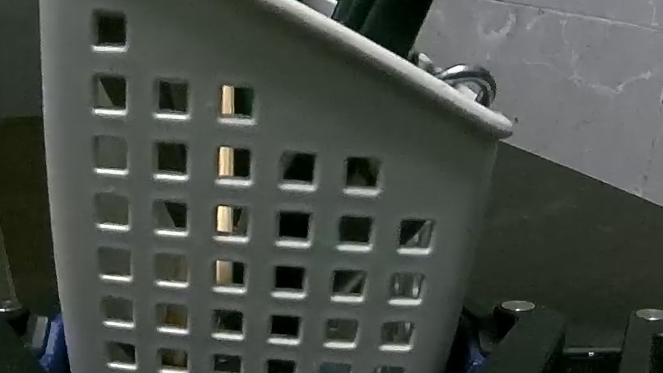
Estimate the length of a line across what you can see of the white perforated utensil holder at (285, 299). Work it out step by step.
Actual span: about 6.9 cm
Edges: (47, 160), (492, 163)
Apparent span = sqrt((492 - 47)^2 + (163 - 160)^2) = 445 px
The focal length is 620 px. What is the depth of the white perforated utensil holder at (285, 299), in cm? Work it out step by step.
Depth = focal length * actual span / apparent span = 620 * 6.9 / 445 = 9.6 cm
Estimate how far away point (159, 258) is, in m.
0.098
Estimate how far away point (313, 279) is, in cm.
9.6
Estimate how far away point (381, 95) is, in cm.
8.4
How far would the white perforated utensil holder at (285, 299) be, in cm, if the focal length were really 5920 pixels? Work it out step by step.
Depth = focal length * actual span / apparent span = 5920 * 6.9 / 445 = 91.8 cm
